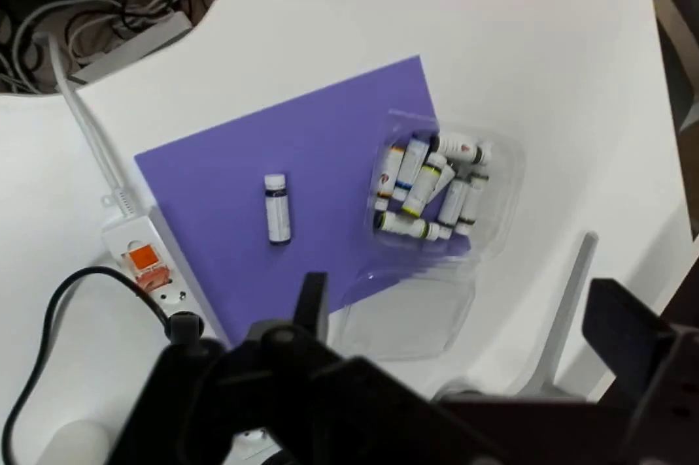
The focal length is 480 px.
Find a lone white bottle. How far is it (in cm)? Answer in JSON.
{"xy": [278, 209], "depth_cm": 51.7}
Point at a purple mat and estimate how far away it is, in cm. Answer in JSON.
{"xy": [334, 131], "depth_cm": 53.6}
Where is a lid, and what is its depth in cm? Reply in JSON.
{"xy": [407, 320], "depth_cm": 64.4}
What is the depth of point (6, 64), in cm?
103.1
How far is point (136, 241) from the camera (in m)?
0.472
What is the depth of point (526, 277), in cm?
68.8
